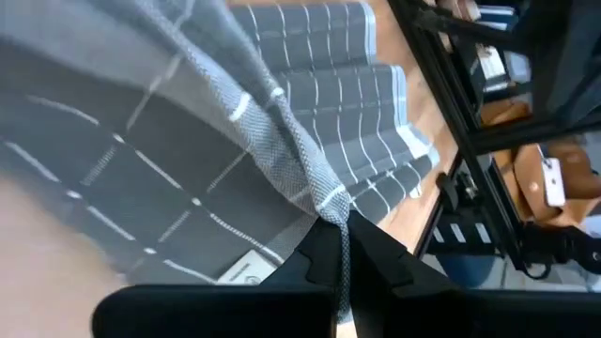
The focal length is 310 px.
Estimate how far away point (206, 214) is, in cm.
19.8
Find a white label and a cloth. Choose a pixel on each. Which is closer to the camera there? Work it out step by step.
White label: at (551, 169), depth ≈ 96.1 cm
Cloth: at (172, 151), depth ≈ 18.7 cm
Comparison: 18.7 < 96.1
Closer to the camera: cloth
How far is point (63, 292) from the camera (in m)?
0.152
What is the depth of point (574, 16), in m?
0.154
